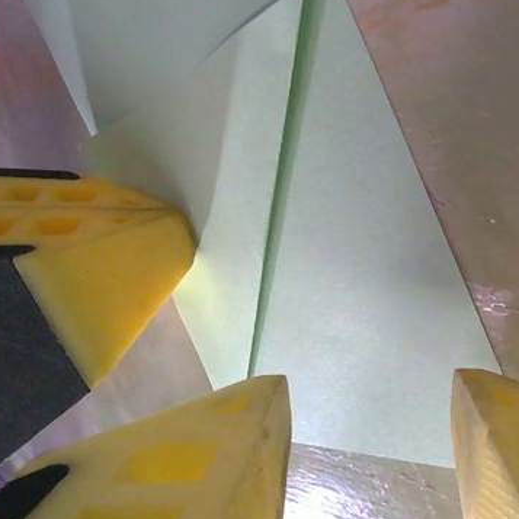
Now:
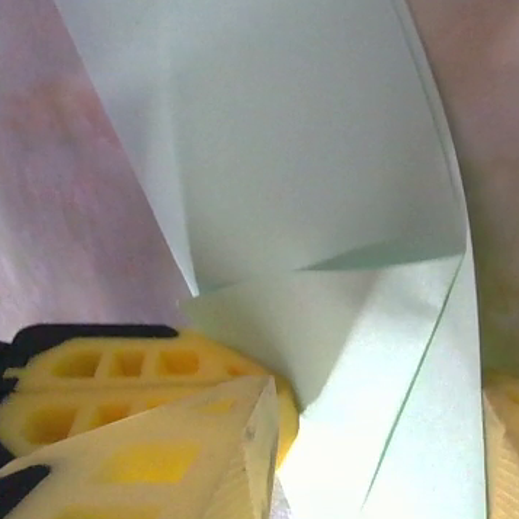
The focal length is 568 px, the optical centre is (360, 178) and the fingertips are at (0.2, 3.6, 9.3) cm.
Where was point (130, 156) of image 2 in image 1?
[29, 3]
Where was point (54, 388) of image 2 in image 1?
out of view
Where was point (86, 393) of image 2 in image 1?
out of view
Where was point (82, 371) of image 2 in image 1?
out of view
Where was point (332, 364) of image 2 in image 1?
[215, 172]
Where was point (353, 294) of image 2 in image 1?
[223, 74]
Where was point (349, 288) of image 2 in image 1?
[219, 71]
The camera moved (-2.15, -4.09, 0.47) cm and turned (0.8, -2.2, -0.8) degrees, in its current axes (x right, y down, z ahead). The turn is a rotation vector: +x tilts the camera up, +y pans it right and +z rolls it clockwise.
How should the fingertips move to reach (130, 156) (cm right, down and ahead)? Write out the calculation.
In image 1: (29, 3)
Lens distortion: small
Without the rotation = (29, 3) rotated by (-0.8, 2.2, 0.8) degrees = (61, 11)
Shift in y = 11 − 156 = -145 px
Pixels from centre = 11 − 178 = -167 px
Depth = (focal length × move down − pixels from centre × move ahead) ÷ shift = (568 × (-4.09) − (-167) × 0.47) ÷ (-145) = (-2323.12 − (-78.49)) ÷ (-145) = -2244.63 ÷ (-145) = 15.5 cm
Right of the camera = (x − centre x) × depth ÷ focal length = (130 − 360) × 15.5 ÷ 568 = -6.3 cm
Down from the camera = (y − centre y) × depth ÷ focal length = (156 − 178) × 15.5 ÷ 568 = -0.6 cm
From the fingertips = (right, down, depth) − fingertips = (-6.3, -0.6, 15.5) − (0.2, 3.6, 9.3) = (-6.5, -4.2, 6.2) cm
Between the fingers? no
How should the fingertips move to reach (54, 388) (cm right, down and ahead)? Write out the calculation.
In image 1: out of view, so can't triangulate
Depth ≈ 12.7 cm
Right of the camera = (x − centre x) × depth ÷ focal length = (54 − 360) × 12.7 ÷ 568 = -6.8 cm
Down from the camera = (y − centre y) × depth ÷ focal length = (388 − 178) × 12.7 ÷ 568 = 4.7 cm
From the fingertips = (right, down, depth) − fingertips = (-6.8, 4.7, 12.7) − (0.2, 3.6, 9.3) = (-7.0, 1.1, 3.4) cm
Between the fingers? no
